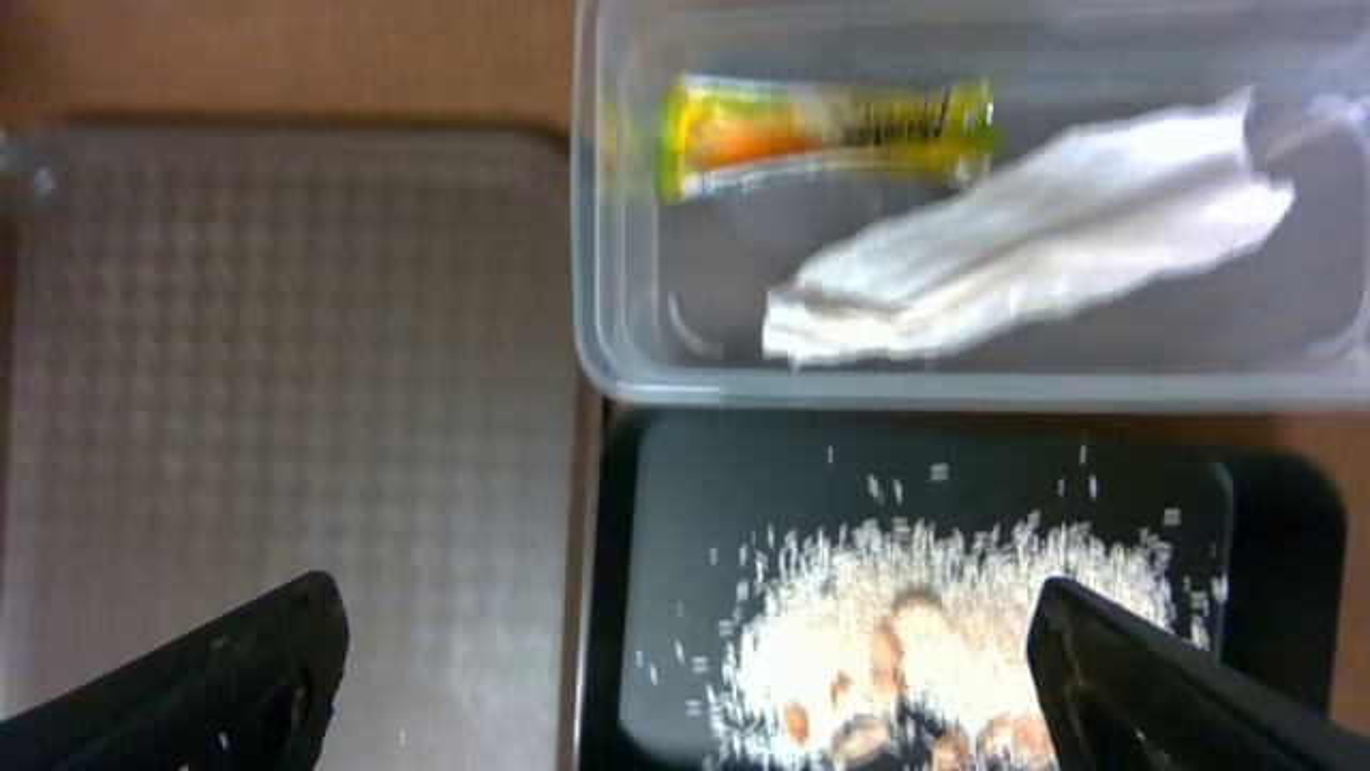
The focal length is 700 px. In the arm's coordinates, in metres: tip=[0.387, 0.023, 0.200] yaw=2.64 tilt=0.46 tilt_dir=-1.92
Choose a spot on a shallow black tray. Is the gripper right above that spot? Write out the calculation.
Shallow black tray: pixel (711, 474)
Spot straight below the gripper: (716, 475)
Gap right in the picture: about -0.001 m
Gap up in the picture: about 0.000 m
Picture right, in the arm's axes = (cos(yaw), sin(yaw)) = (cos(2.64), sin(2.64)) = (-0.877, 0.481)
Picture up, in the arm's axes = (-sin(yaw), cos(yaw)) = (-0.481, -0.877)
Move = gap right * picture right + gap up * picture up = -0.001 * (-0.877, 0.481) + 0.000 * (-0.481, -0.877) = (0.001, 0.000) m
Goal = tip + move = (0.387, 0.023) + (0.001, 0.000) = (0.388, 0.023) m
Length of the move = sqrt(0.001^2 + 0.000^2) = 0.001 m
Lined up (within 0.02 m)? 0.001 < 0.02, so yes
